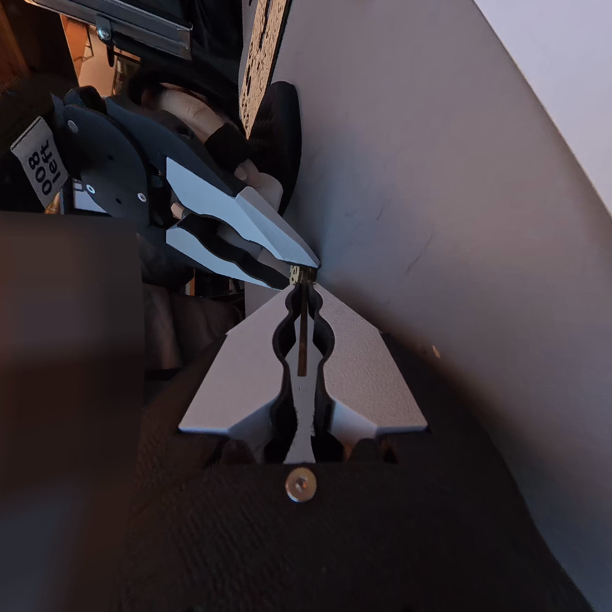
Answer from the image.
Say which is nearer to the lens: the disc at x=294, y=274 or the surface at x=427, y=115.
surface at x=427, y=115
Where along the depth axis is the laser-cut wooden sheet at x=261, y=49, counting from the camera in centimeters? Roughly is fine.
32
Can you tell how far the surface at x=413, y=348 is from the camera in centimeters? Roughly is fine.
10
What's the depth to the surface at x=563, y=229 in centimeters? Roughly is fine.
6
How far from the laser-cut wooden sheet at x=261, y=49 is the disc at x=294, y=274 in centimeters? Roughly is fine.
33
What's the spatial distance between the surface at x=563, y=229 and the surface at x=151, y=213 in centimeters? Roughly is fine.
20
